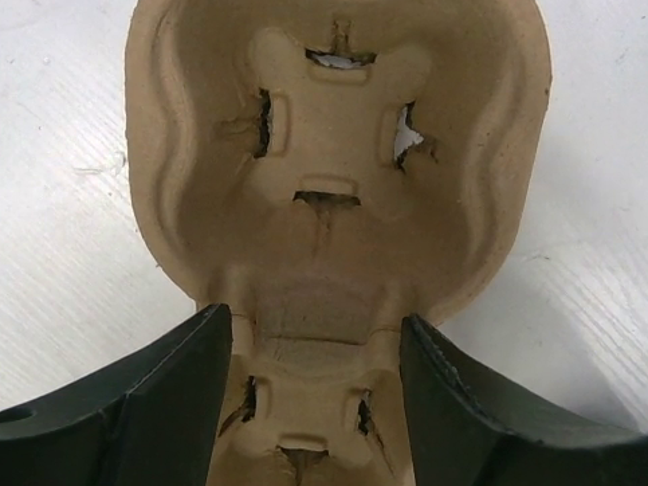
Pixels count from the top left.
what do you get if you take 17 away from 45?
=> it's 28
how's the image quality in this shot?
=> It's a bit soft and grainy, but the main shapes are easy to make out.
How far is it from point (23, 141) over to the pulp cup carrier located at (334, 187)? (Unit: centimetres) Return JSON.
=> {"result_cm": 12.8}
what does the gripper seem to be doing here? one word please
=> grasping
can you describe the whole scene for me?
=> A brown molded pulp tray with rounded cup-like sections and slits in it lies on a whitish surface. Two dark gripper fingers reach in from the bottom of the view, one on each side of the tray's narrow middle.
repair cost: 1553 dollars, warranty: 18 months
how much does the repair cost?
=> The repair costs 1553 dollars.
Distance from camera to the pulp cup carrier located at (334, 187) minus distance to point (340, 352): what is it? (Unit: centimetres) Return JSON.
=> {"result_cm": 2.8}
